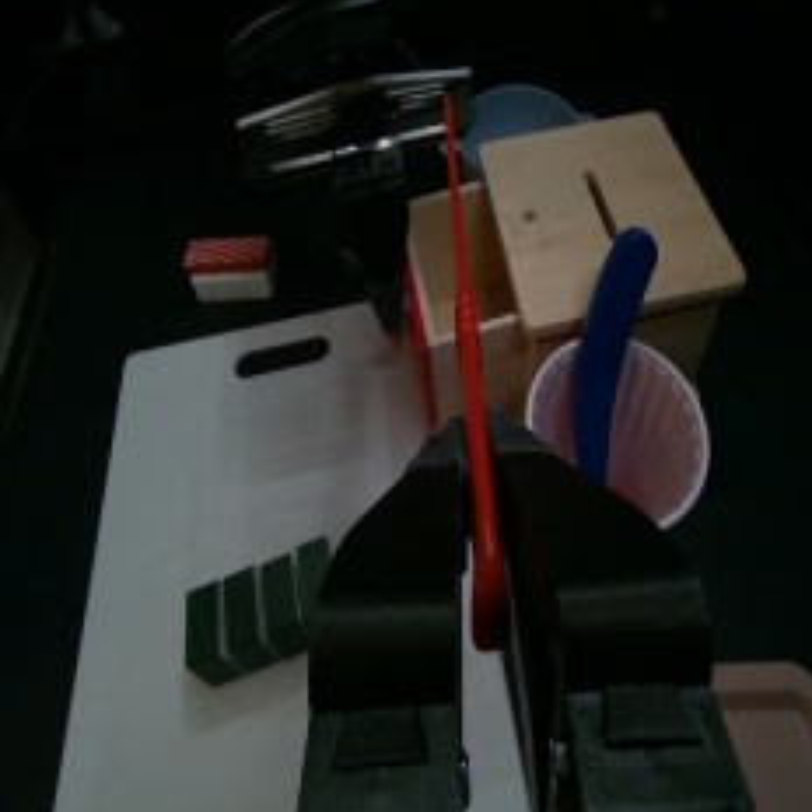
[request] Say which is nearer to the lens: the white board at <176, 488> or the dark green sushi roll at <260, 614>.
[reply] It's the dark green sushi roll.
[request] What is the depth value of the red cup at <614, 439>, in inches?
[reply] Roughly 14.2 in.
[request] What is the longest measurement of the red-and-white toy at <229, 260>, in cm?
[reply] It comes to about 7.3 cm.
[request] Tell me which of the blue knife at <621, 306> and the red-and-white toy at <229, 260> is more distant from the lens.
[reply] Probably the red-and-white toy.
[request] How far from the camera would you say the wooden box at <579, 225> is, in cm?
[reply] 37.8 cm.
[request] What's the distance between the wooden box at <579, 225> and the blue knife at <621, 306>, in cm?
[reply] approx 8.1 cm
